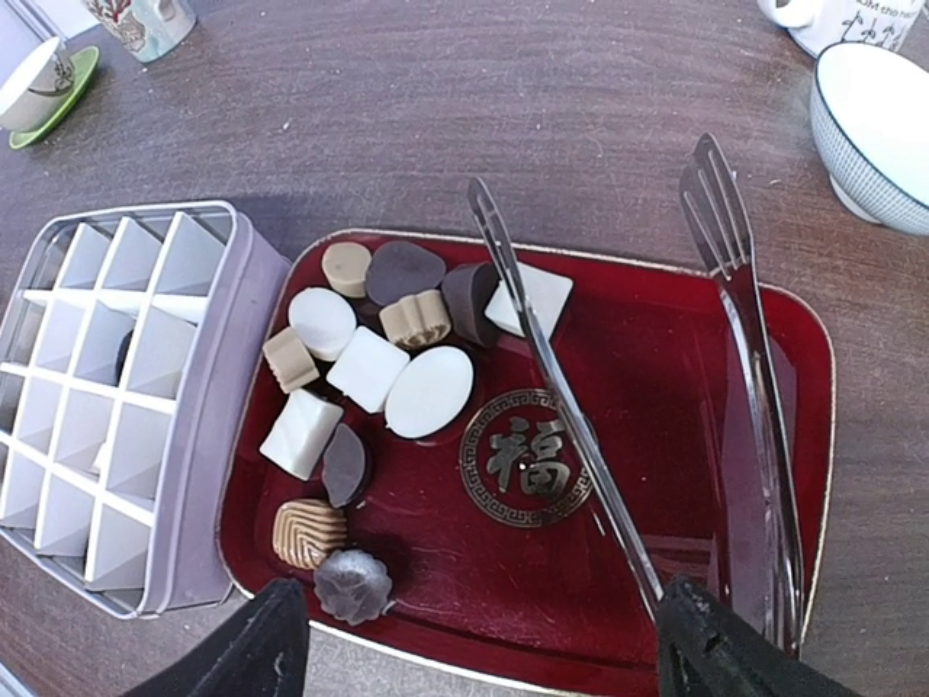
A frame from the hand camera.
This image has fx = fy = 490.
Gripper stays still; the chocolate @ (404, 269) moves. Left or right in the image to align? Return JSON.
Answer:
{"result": "right"}
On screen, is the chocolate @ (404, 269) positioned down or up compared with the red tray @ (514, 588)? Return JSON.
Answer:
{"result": "up"}
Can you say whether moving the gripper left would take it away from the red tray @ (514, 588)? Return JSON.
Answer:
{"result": true}
